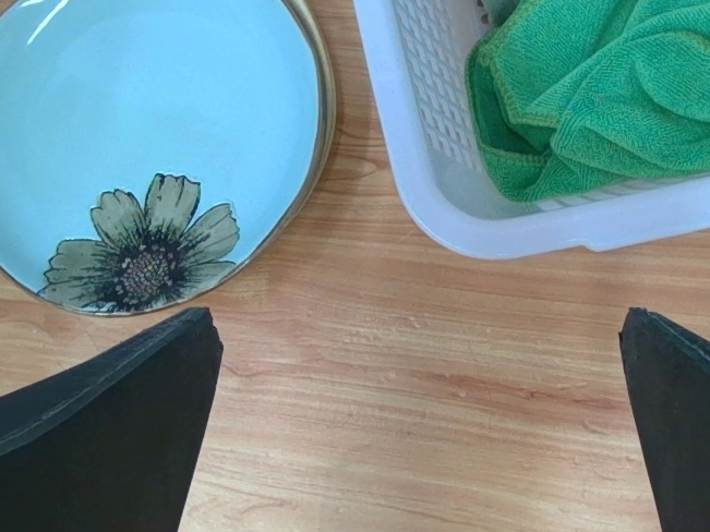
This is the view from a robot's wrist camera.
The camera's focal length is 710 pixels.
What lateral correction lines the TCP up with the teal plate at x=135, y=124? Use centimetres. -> About 15.3 cm to the left.
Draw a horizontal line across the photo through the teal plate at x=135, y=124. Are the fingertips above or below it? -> The fingertips appear below the teal plate at x=135, y=124 in the photo.
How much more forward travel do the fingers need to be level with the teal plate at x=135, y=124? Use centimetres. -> It's 20.6 cm.
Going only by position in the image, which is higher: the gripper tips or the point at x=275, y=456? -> The gripper tips are higher in the image.
